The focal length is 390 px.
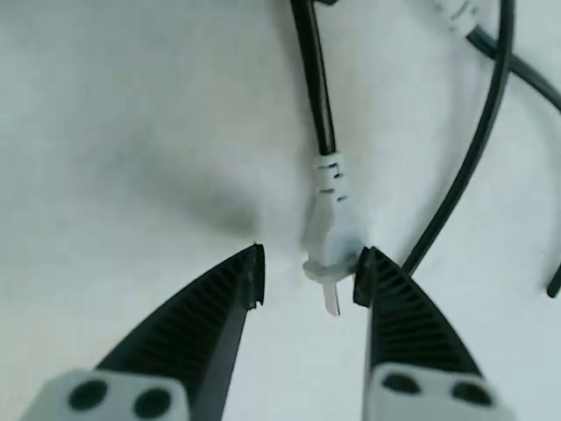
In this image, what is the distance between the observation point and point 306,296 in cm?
15.7

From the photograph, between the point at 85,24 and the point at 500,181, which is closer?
the point at 85,24

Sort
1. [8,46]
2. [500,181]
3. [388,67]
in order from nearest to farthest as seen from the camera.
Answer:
[8,46] < [388,67] < [500,181]

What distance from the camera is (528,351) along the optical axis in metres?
0.193

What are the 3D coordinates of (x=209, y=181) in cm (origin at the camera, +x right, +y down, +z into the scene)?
(-2.6, -0.9, 12.8)

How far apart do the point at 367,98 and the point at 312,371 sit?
0.389 feet

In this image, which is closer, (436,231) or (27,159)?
(27,159)

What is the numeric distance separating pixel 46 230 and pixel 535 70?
0.543ft

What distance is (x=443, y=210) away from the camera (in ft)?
0.476

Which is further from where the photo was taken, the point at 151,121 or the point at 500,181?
the point at 500,181

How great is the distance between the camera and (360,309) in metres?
0.166

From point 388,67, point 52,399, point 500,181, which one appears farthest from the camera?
point 500,181

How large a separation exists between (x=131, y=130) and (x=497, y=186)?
0.418 ft

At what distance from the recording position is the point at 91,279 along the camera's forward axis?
0.135m

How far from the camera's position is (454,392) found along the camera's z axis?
75mm

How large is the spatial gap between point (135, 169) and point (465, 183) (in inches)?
4.37

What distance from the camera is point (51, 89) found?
0.108 meters

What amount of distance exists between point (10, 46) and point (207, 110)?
0.170 feet

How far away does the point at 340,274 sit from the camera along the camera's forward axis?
0.141 metres

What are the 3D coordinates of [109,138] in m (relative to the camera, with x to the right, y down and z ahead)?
(-0.053, -0.021, 0.116)

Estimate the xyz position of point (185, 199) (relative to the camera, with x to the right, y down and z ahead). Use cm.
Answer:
(-3.4, -0.4, 12.9)

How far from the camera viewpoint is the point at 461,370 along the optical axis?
83 mm

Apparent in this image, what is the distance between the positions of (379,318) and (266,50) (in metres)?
0.079
